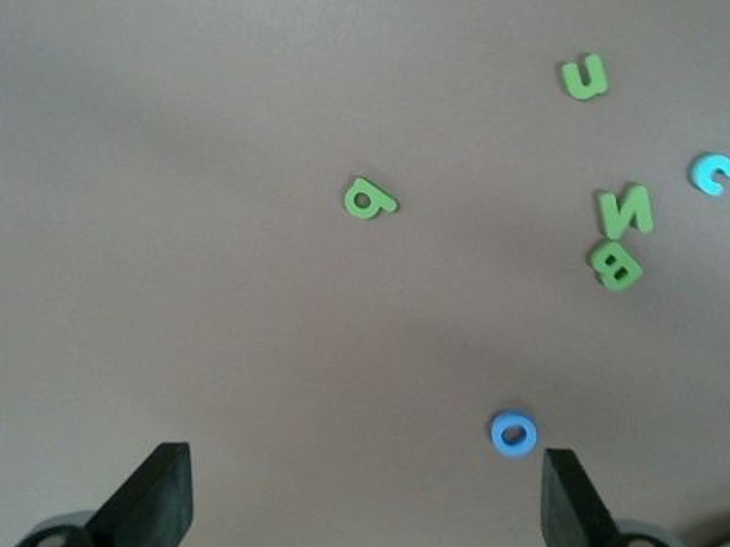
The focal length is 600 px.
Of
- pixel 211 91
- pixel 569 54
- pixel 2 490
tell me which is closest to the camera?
pixel 569 54

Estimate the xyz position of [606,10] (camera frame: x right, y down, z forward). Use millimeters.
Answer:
(148, -162, 351)

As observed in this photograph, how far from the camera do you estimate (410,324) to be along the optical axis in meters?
0.43

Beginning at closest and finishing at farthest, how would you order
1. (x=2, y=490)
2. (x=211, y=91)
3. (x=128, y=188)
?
(x=211, y=91) < (x=128, y=188) < (x=2, y=490)

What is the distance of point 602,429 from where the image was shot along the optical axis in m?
0.43

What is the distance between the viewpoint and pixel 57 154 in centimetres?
42.6

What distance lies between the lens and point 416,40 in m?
0.37

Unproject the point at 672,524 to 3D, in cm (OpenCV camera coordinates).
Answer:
(23.5, 19.3, 44.7)

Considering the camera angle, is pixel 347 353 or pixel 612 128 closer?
pixel 612 128

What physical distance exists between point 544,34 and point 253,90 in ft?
0.63

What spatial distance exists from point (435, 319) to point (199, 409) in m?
0.20

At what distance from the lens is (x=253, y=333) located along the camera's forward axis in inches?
17.59

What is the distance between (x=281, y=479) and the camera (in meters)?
0.48

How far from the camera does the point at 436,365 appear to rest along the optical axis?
1.426ft

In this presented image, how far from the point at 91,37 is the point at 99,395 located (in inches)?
10.40

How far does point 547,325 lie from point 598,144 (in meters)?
0.13

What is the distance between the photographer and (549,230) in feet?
1.29

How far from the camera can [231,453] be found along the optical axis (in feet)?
1.57

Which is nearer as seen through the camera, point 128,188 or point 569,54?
point 569,54

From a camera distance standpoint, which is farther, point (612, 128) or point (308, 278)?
point (308, 278)

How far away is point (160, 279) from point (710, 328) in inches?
15.43

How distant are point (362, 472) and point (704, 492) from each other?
0.26 m

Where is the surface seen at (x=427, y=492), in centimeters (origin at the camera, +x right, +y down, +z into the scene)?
(4.9, 17.0, 46.7)
